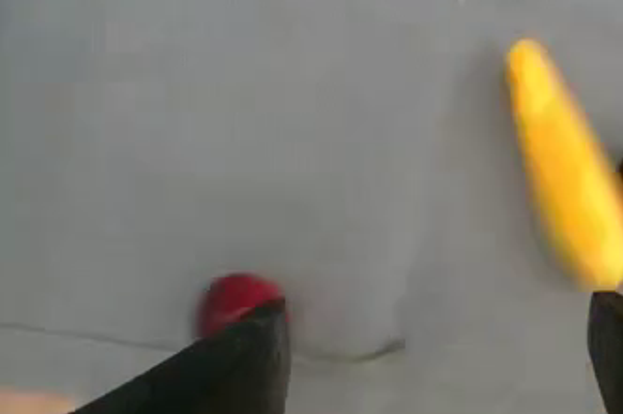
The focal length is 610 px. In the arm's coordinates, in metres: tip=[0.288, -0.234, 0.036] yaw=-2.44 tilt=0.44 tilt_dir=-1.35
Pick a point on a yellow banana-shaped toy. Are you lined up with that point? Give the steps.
Yellow banana-shaped toy: pixel (582, 199)
Going straight down, the gripper lands at: (387, 299)
Offset right in the image ≈ 0.047 m
Offset up in the image ≈ 0.025 m
Image right, in the arm's axes = (cos(yaw), sin(yaw)) = (cos(-2.44), sin(-2.44)) = (-0.764, -0.645)
Image up, in the arm's axes = (-sin(yaw), cos(yaw)) = (0.645, -0.764)
Move = offset right × image right + offset up × image up = 0.047 × (-0.764, -0.645) + 0.025 × (0.645, -0.764) = (-0.020, -0.049) m
Target = tip + move = (0.288, -0.234) + (-0.020, -0.049) = (0.268, -0.283) m
Length of the move = √((-0.020)² + (-0.049)²) = 0.053 m
Lined up (within 0.02 m)? 0.053 ≥ 0.02, so no
